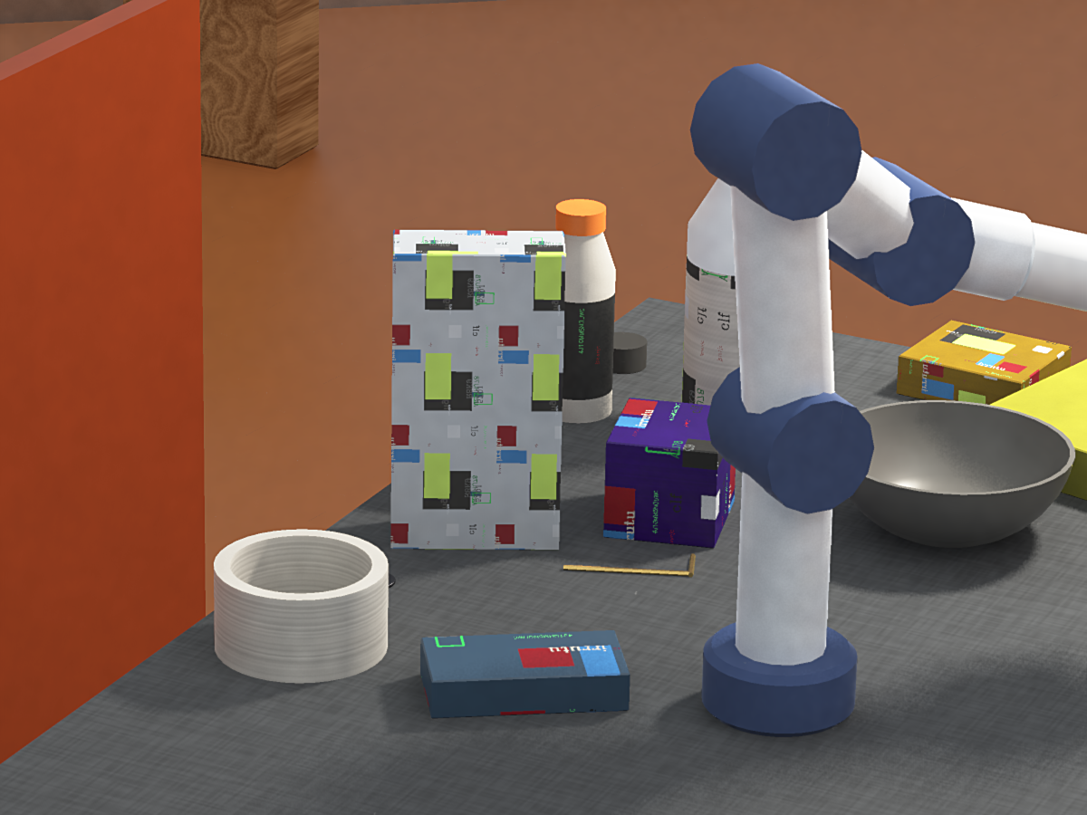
1. how far is it point [239, 673] to the cap near [629, 353]
Around 0.49 m.
2. From where the camera sits, does the cap near [629, 353] lie nearer than point [1081, 191]?
Yes.
3. Can you tell how far the box near [476, 389] is from the camera?
Around 2.43 m.
4. Figure out whether point [964, 345] or point [559, 683] is nearer the camera.
Point [559, 683].
